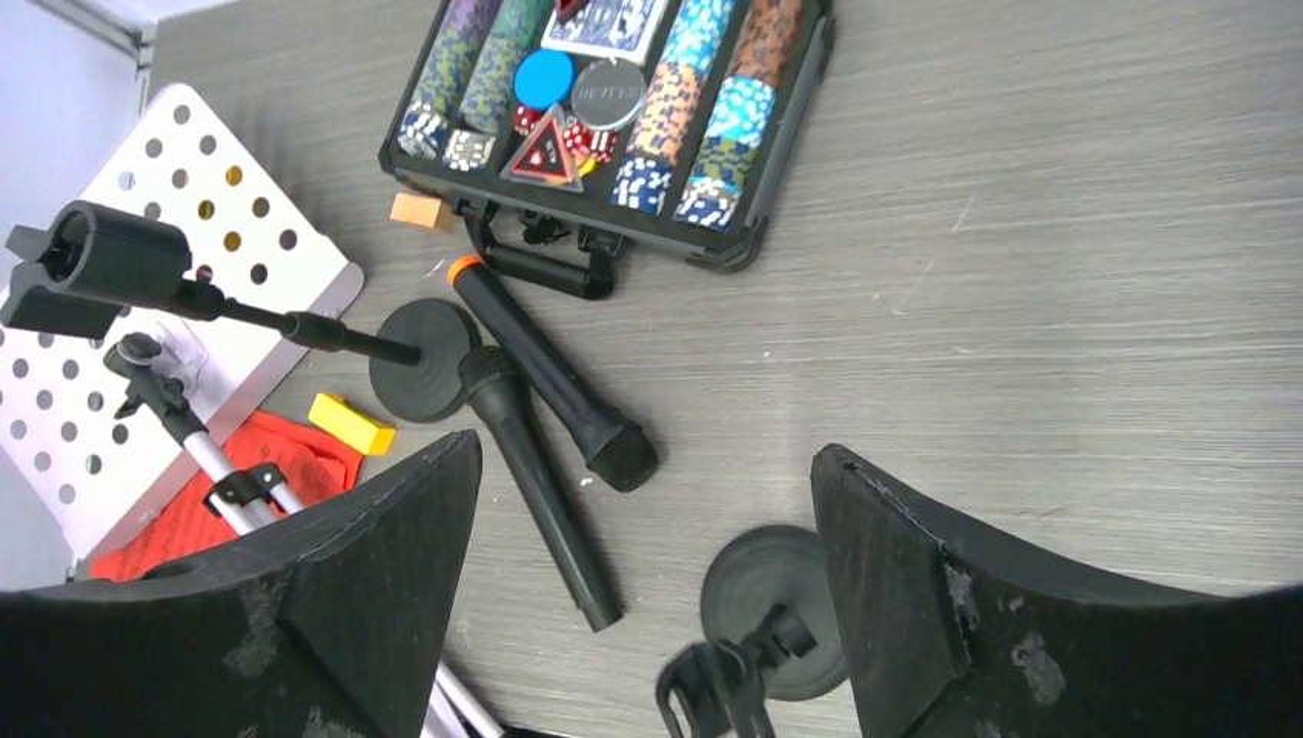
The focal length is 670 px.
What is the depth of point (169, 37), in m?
0.768
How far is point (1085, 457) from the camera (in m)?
0.415
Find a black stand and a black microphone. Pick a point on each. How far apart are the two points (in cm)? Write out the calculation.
Black stand: at (74, 285), depth: about 29.5 cm
Black microphone: at (490, 380), depth: about 51.0 cm
Offset in the image plane: about 14.2 cm
Depth offset = 51.0 - 29.5 = 21.5 cm
Straight-line distance = sqrt(offset in the image plane^2 + depth offset^2) = sqrt(14.2^2 + 21.5^2) = 25.8 cm
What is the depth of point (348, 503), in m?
0.099
